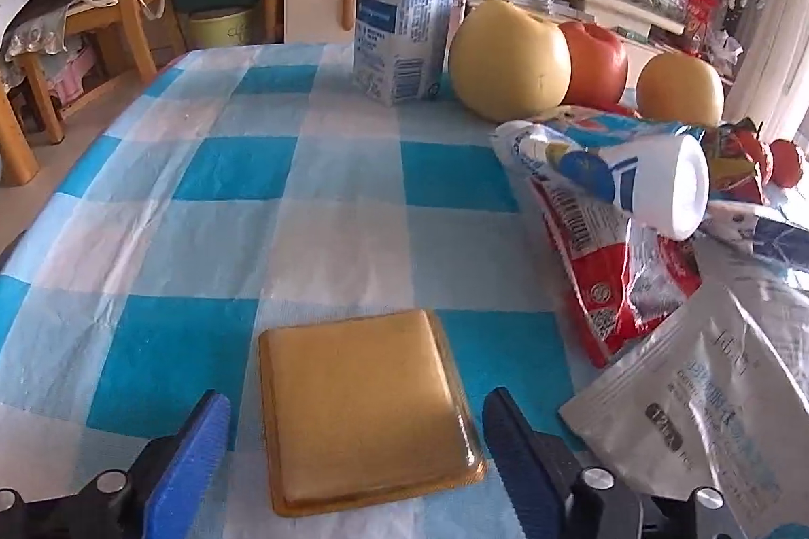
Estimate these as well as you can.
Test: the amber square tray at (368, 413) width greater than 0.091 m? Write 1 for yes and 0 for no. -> 0
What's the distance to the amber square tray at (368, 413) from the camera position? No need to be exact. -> around 12 cm
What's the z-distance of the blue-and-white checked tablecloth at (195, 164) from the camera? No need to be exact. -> around 20 cm
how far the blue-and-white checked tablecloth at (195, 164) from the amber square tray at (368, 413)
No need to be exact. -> around 16 cm
